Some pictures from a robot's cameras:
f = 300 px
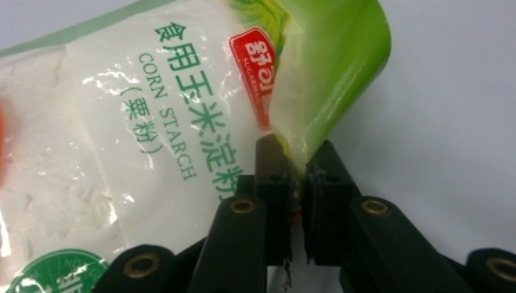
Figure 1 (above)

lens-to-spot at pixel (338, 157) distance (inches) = 3.5
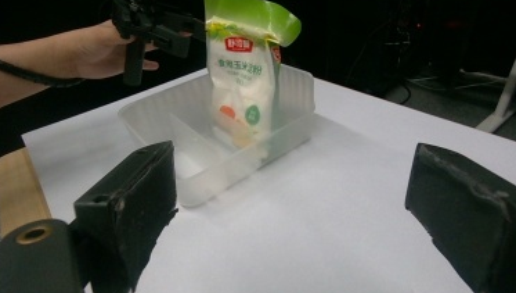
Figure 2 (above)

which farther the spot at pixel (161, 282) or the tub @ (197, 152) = tub @ (197, 152)
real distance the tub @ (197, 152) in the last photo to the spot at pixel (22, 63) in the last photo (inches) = 9.3
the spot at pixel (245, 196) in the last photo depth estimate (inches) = 14.1
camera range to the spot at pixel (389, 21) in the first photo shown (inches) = 5.9
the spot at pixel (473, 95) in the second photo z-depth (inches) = 68.4
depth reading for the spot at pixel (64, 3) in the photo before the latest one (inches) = 6.7
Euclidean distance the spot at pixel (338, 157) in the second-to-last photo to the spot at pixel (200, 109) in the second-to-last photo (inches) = 2.0
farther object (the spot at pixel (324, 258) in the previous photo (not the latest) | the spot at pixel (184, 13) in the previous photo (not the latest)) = spot at pixel (184, 13) in the previous photo (not the latest)
